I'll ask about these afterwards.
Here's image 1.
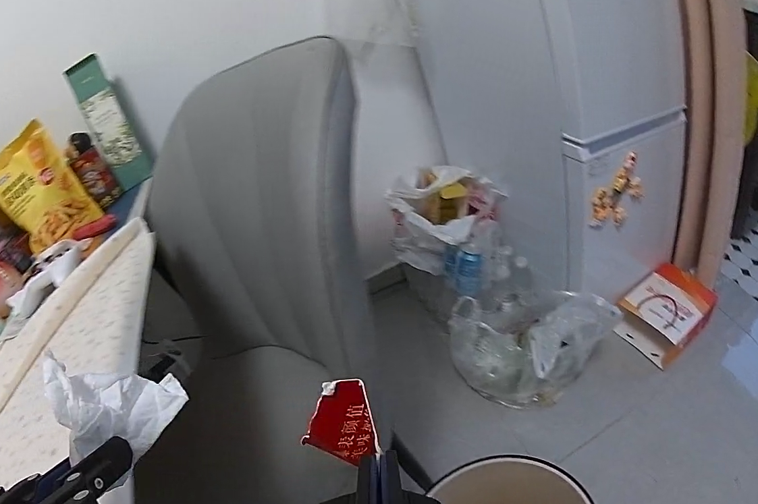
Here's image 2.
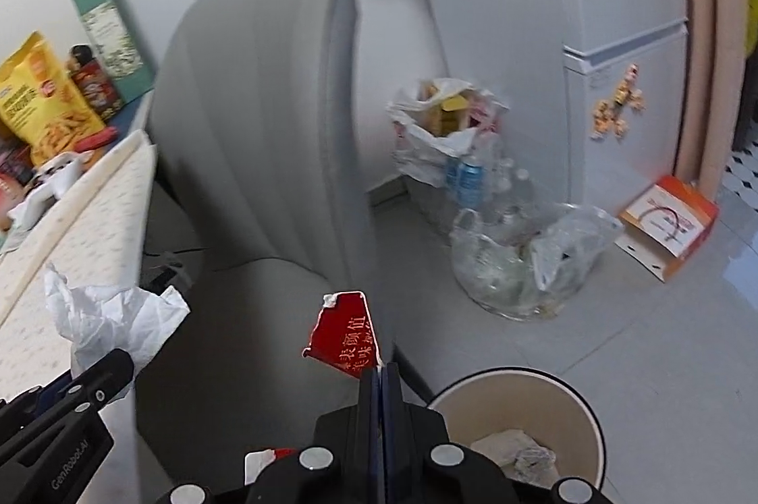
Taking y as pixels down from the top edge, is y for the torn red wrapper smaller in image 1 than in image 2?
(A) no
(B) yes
(A) no
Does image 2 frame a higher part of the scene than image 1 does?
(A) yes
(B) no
(B) no
